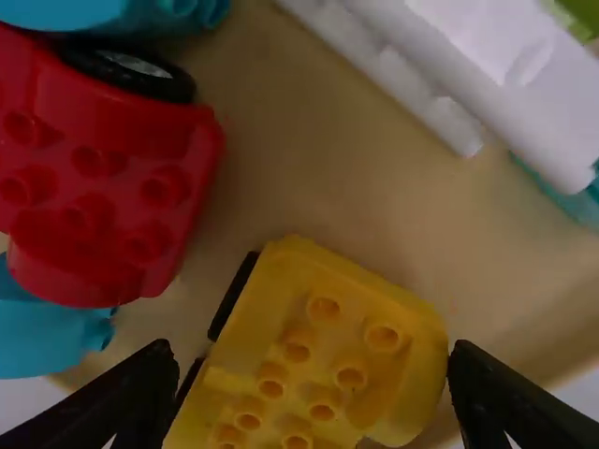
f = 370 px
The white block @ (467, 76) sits 5.2 cm from the camera.
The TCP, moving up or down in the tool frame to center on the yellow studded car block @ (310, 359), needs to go 0.2 cm up.
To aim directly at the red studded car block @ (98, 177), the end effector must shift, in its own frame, up.
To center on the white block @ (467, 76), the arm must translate right.
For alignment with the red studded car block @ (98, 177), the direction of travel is left.
